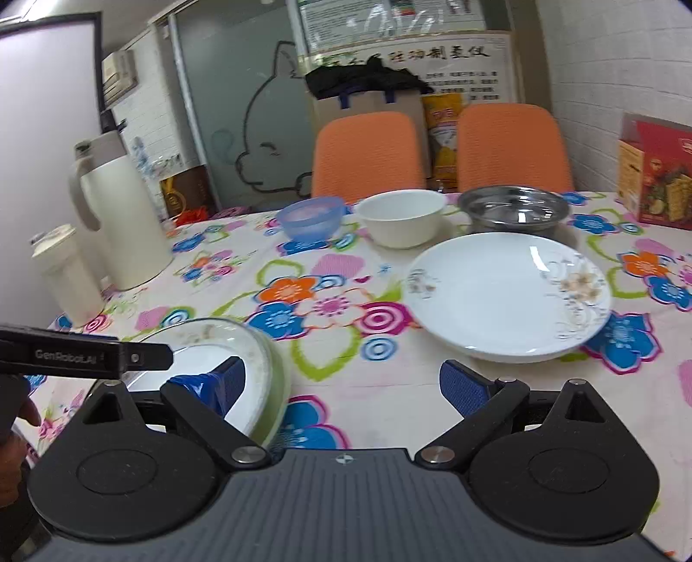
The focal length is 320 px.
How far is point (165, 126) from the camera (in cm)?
159.7
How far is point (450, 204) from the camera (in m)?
0.50
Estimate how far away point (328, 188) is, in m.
1.02
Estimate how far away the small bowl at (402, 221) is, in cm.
37.0
